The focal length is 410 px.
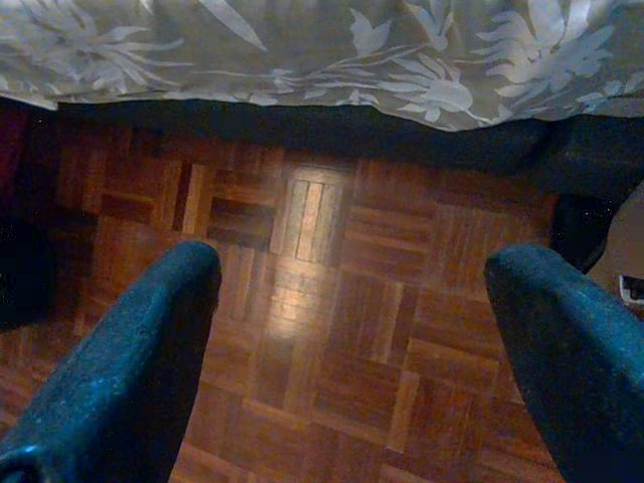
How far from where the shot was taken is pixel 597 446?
63 mm

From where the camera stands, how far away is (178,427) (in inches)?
2.90

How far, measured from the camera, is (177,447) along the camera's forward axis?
0.08 metres

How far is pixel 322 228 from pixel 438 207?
20.0 centimetres

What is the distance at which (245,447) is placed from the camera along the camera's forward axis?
771mm

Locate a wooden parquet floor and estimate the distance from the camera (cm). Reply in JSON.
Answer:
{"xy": [332, 303], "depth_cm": 71.9}

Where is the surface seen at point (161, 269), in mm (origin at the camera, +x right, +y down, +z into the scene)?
(-33, 6, 81)

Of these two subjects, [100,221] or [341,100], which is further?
[100,221]

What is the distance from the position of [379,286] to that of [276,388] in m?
0.27

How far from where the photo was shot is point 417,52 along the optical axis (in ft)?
0.78

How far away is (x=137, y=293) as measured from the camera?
72mm

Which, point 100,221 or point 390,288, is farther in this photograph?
point 100,221

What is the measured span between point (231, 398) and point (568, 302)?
2.607ft

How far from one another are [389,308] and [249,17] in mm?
541

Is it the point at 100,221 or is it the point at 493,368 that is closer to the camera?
the point at 493,368

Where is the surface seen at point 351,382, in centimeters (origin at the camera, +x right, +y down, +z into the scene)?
(4.1, 24.7, 71.0)

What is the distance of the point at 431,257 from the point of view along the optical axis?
0.67 metres

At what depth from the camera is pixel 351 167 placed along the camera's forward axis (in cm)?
70.2
